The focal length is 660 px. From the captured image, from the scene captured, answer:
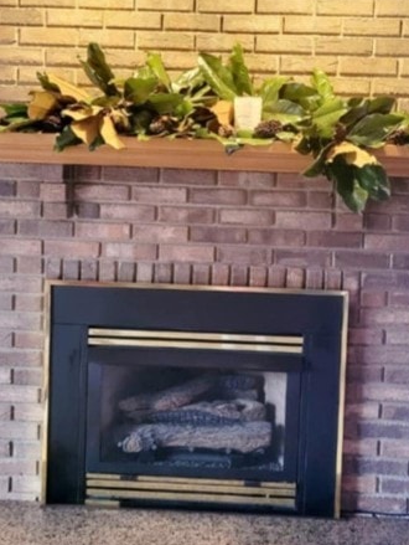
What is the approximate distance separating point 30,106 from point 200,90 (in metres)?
0.52

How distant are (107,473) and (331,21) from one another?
1.71 meters

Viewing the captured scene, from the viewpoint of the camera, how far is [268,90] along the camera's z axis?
2.00m

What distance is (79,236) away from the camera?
7.42ft

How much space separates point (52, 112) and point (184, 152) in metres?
0.41

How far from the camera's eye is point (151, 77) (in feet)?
6.48

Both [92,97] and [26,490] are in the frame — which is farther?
[26,490]

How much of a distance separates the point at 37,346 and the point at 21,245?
353 mm

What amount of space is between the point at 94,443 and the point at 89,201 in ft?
2.71

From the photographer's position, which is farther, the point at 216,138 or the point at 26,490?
the point at 26,490

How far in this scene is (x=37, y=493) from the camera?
7.75 ft

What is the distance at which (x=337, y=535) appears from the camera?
218 cm

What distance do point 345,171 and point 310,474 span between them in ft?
3.45

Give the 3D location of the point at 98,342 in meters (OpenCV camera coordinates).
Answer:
(-0.36, 0.23, 2.27)

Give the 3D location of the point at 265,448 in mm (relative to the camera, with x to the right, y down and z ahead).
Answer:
(212, 600, 2331)

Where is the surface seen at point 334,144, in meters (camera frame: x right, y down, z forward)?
(0.37, -0.36, 1.86)

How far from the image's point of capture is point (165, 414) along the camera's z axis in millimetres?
2361

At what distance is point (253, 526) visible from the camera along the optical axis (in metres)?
2.22

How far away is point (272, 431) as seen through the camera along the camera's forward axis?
233 centimetres

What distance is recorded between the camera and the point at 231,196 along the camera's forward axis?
87.4 inches

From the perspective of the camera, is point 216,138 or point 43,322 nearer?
point 216,138
